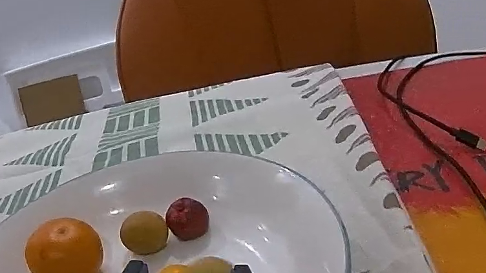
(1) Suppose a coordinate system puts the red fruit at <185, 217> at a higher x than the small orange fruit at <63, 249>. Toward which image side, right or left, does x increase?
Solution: right
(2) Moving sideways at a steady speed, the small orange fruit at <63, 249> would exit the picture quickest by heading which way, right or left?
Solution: left
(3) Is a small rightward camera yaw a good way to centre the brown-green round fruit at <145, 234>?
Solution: no
